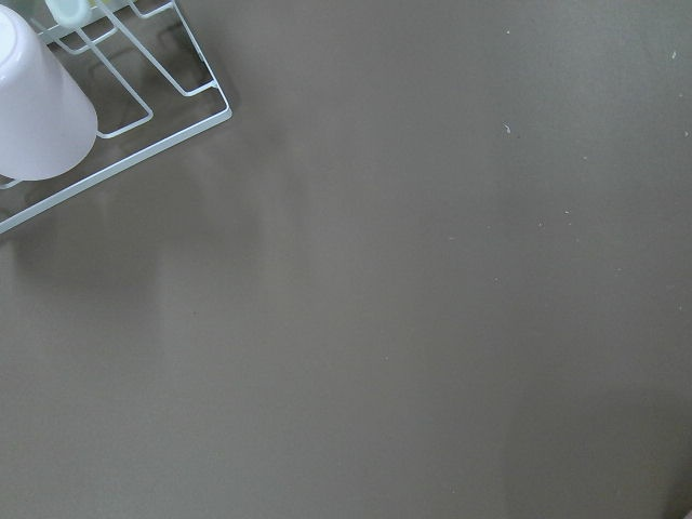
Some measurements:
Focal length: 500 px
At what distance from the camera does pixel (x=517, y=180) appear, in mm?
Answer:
The range from the camera to pixel (x=517, y=180) is 417 mm.
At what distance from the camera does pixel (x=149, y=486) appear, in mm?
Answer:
The range from the camera to pixel (x=149, y=486) is 380 mm.
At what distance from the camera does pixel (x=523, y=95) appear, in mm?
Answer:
The range from the camera to pixel (x=523, y=95) is 426 mm.
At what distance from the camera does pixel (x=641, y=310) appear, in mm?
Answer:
The range from the camera to pixel (x=641, y=310) is 407 mm.
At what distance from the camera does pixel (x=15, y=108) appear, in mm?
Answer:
The range from the camera to pixel (x=15, y=108) is 267 mm.
